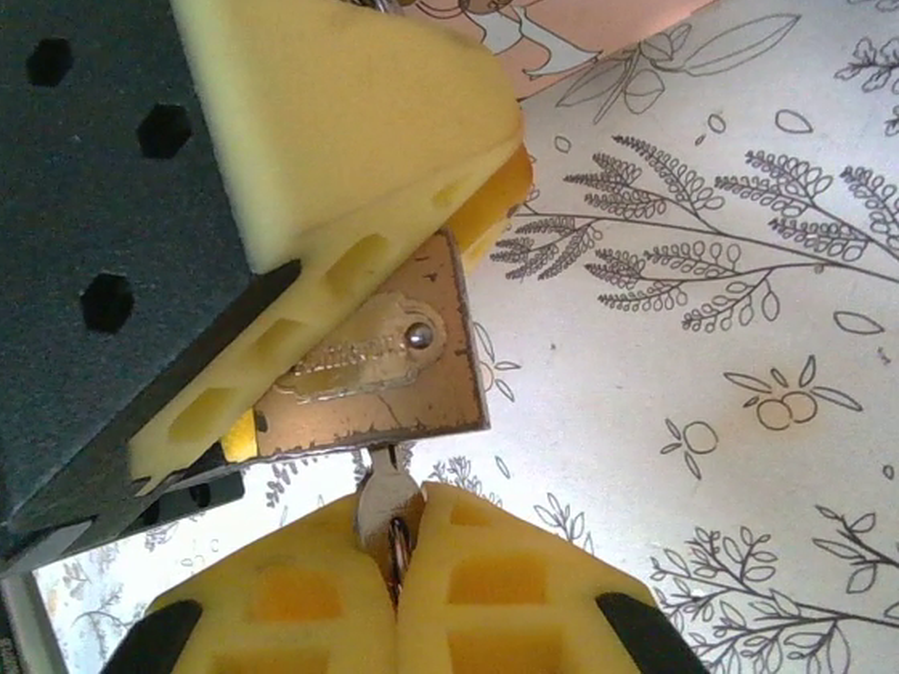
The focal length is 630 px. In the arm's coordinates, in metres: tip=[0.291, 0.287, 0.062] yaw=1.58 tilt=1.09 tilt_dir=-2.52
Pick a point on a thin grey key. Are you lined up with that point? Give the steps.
Thin grey key: at (390, 501)
Spot straight below the gripper: (397, 527)
Error right in the picture ≈ 0.009 m
Error up in the picture ≈ 0.003 m
Picture right, in the arm's axes = (cos(yaw), sin(yaw)) = (cos(1.58), sin(1.58)) = (-0.009, 1.000)
Picture up, in the arm's axes = (-sin(yaw), cos(yaw)) = (-1.000, -0.009)
Move = error right × picture right + error up × picture up = 0.009 × (-0.009, 1.000) + 0.003 × (-1.000, -0.009) = (-0.003, 0.009) m
Target = tip + move = (0.291, 0.287) + (-0.003, 0.009) = (0.288, 0.296) m
Length of the move = √((-0.003)² + 0.009²) = 0.009 m
Lined up (within 0.02 m)? 0.009 < 0.02, so yes
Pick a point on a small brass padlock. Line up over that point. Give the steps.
Small brass padlock: at (370, 363)
Spot straight below the gripper: (397, 527)
Error right in the picture ≈ 0.018 m (as if seen from straight overhead; perspective puts the point's pixel left of the landing spot)
Error up in the picture ≈ 0.019 m
Picture right, in the arm's axes = (cos(yaw), sin(yaw)) = (cos(1.58), sin(1.58)) = (-0.009, 1.000)
Picture up, in the arm's axes = (-sin(yaw), cos(yaw)) = (-1.000, -0.009)
Move = error right × picture right + error up × picture up = 0.018 × (-0.009, 1.000) + 0.019 × (-1.000, -0.009) = (-0.019, 0.018) m
Target = tip + move = (0.291, 0.287) + (-0.019, 0.018) = (0.272, 0.305) m
Length of the move = √((-0.019)² + 0.018²) = 0.026 m
Lined up before moving (within 0.02 m)? 0.026 ≥ 0.02, so no
